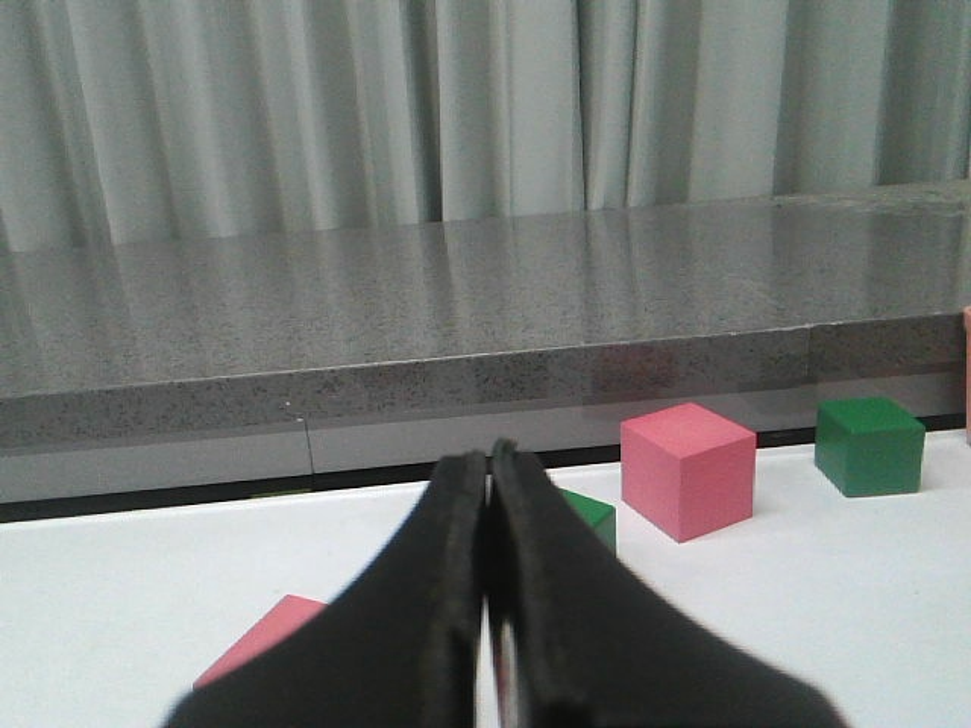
Query: Suppose the green cube located at (868, 439) gets packed so it sits right over the pink cube located at (689, 458). In the photo, does the green cube located at (868, 439) move right or left? Answer in JSON.
Result: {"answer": "left"}
Query: Exchanging the pink cube located at (689, 458) with the green cube located at (868, 439), does the pink cube located at (689, 458) travel toward the image's left or right side? Answer in JSON.
Result: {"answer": "right"}
